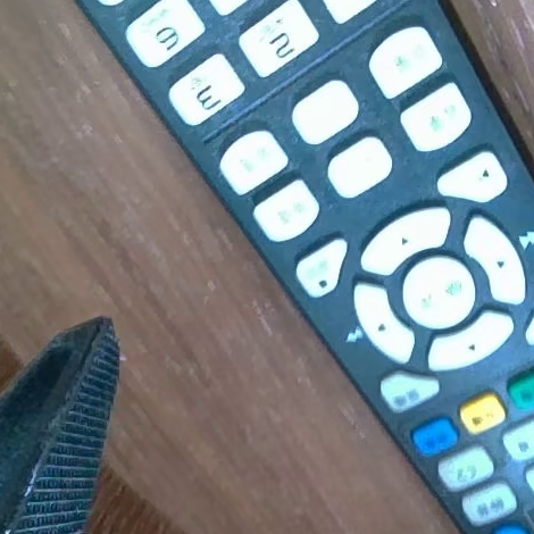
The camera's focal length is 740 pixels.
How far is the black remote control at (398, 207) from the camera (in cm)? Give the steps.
True size ≈ 4.7 cm
Opposite edges: (286, 289), (508, 129)
Apparent size = sqrt((508 - 286)^2 + (289 - 129)^2) = 274 px
Distance = focal length * true size / apparent size = 740 * 4.7 / 274 = 12.7 cm
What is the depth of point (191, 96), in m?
0.121
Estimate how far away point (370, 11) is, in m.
0.114
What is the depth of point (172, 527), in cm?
18.3
